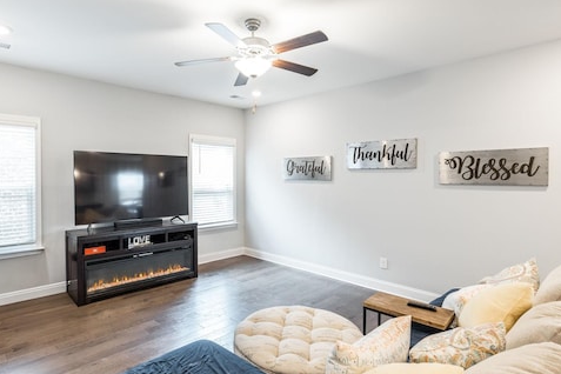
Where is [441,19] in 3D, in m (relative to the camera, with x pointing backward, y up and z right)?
(-2.62, 1.32, 1.25)

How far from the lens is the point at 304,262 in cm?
511

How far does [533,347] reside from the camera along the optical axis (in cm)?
112

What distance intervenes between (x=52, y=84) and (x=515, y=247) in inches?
208

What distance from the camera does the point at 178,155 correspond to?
15.9ft

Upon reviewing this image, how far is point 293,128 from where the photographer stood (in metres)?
5.18

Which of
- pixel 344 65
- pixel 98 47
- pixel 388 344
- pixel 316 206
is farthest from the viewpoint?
pixel 316 206

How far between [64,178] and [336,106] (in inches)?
144

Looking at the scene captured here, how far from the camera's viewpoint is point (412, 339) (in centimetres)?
211

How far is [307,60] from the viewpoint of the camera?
3.46 meters

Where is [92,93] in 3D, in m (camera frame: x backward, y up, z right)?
(-4.01, 1.21, -2.43)

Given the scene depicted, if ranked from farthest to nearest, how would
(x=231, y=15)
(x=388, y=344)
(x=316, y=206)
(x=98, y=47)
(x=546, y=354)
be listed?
(x=316, y=206)
(x=98, y=47)
(x=231, y=15)
(x=388, y=344)
(x=546, y=354)

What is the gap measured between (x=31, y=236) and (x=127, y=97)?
211 centimetres

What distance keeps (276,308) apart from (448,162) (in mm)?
2485

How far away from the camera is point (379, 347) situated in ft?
4.28

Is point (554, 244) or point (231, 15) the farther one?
point (554, 244)

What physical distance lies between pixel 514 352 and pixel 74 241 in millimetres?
3894

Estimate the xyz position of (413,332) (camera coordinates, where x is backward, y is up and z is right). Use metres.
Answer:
(-2.23, -0.93, 0.84)

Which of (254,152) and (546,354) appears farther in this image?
(254,152)

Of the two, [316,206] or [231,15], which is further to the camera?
[316,206]

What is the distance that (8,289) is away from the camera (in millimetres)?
3489

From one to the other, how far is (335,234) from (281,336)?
106 inches

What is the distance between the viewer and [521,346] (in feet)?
4.10
